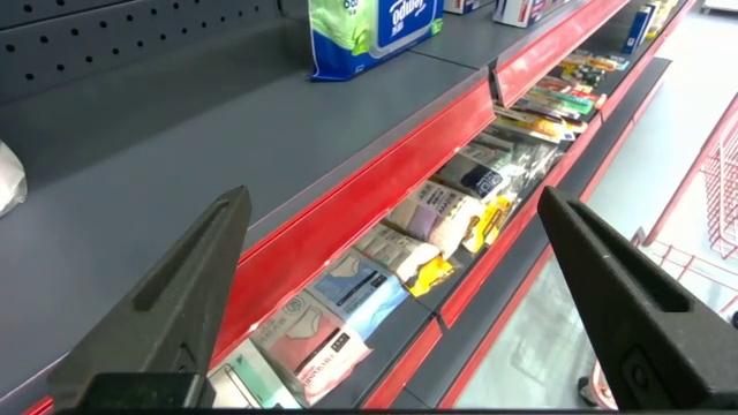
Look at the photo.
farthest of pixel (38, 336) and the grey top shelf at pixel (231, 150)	the grey top shelf at pixel (231, 150)
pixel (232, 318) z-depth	20.5 cm
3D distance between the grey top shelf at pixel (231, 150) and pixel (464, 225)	52.4 cm
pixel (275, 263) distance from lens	21.7 cm
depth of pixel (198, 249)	9.7 cm
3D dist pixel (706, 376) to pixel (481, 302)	106.5 cm
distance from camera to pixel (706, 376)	6.5 cm
